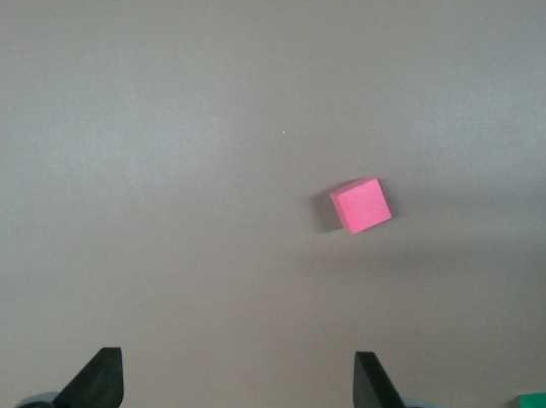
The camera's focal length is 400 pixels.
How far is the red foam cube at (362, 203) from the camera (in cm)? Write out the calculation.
Actual span: about 6.5 cm
Edge pixels: (339, 214), (383, 195)
Apparent span = sqrt((383 - 339)^2 + (214 - 195)^2) = 48 px
Distance from the camera = focal length * actual span / apparent span = 400 * 6.5 / 48 = 54.2 cm
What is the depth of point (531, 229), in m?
0.60
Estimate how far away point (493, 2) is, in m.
0.56
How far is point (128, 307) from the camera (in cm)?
62.7
